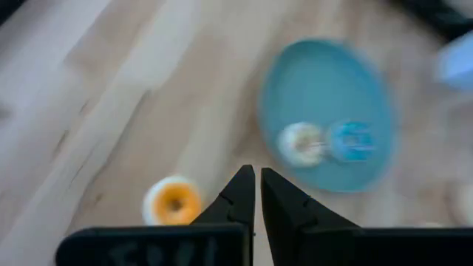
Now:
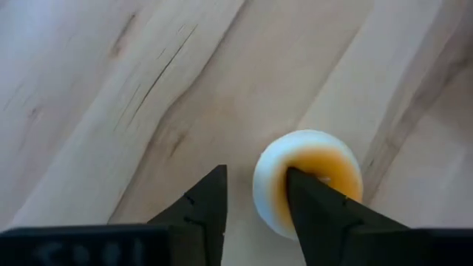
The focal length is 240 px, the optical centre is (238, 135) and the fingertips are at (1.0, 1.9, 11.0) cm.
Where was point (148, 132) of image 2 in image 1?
[77, 198]
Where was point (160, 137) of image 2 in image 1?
[85, 200]
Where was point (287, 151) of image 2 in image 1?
[161, 187]
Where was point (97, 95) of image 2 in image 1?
[45, 179]
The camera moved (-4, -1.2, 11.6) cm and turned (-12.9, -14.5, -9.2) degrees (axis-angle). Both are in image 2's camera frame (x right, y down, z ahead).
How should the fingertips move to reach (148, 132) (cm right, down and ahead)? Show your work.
In image 1: (77, 198)
Lens distortion: small, but there's too little parallax to triangulate reliably
Estimated depth: about 11.1 cm
Right of the camera = (x - centre x) * depth / focal length = (148 - 238) * 11.1 / 240 = -4.2 cm
Down from the camera = (y - centre y) * depth / focal length = (132 - 135) * 11.1 / 240 = -0.1 cm
Offset = (right, down, depth) - fingertips = (-4.2, -0.1, 11.1) - (1.0, 1.9, 11.0) = (-5.2, -2.0, 0.1) cm
Between the fingers? no
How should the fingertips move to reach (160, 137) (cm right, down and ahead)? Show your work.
In image 1: (85, 200)
Lens distortion: small
With the camera's turn undone = (85, 200) rotated by (12.9, 14.5, 9.2) degrees = (159, 123)
Shift in y = 123 - 137 = -14 px
Pixels from centre = 123 - 135 = -12 px
Depth = (focal length * move down - pixels from centre * move ahead) / shift = (240 * (-1.2) - (-12) * 11.6) / (-14) = (-288 - (-139.2)) / (-14) = -148.8 / (-14) = 10.6 cm
Right of the camera = (x - centre x) * depth / focal length = (160 - 238) * 10.6 / 240 = -3.4 cm
Down from the camera = (y - centre y) * depth / focal length = (137 - 135) * 10.6 / 240 = 0.1 cm
Offset = (right, down, depth) - fingertips = (-3.4, 0.1, 10.6) - (1.0, 1.9, 11.0) = (-4.4, -1.8, -0.4) cm
Between the fingers? no
